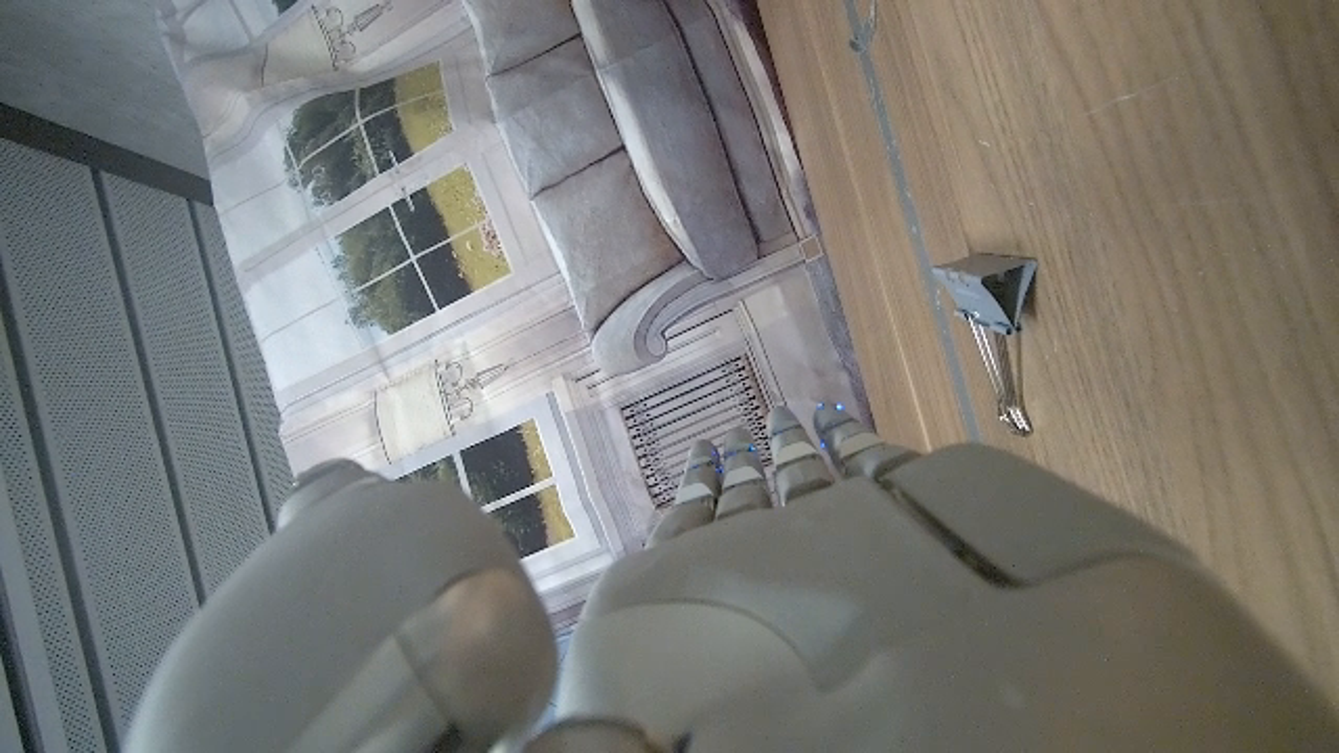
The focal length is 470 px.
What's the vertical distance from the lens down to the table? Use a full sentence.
The camera is 14.8 cm above the table.

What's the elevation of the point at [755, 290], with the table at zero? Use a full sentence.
Measured up from the table, the point at [755, 290] is at 10.2 cm.

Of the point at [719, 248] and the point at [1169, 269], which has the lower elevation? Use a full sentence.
The one that's lower is the point at [1169, 269].

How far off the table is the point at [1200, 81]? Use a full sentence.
Relative to the table, the height of the point at [1200, 81] is 0.0 cm.

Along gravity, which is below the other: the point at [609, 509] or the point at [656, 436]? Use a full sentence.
Of the point at [609, 509] and the point at [656, 436], the point at [656, 436] is lower.

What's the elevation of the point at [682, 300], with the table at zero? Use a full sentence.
Relative to the table, the height of the point at [682, 300] is 20.3 cm.

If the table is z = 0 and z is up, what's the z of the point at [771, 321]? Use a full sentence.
Measured up from the table, the point at [771, 321] is at 9.3 cm.

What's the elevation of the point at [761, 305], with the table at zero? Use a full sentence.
The point at [761, 305] is 10.1 cm above the table.

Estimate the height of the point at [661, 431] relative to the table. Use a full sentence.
The point at [661, 431] is 27.9 cm above the table.

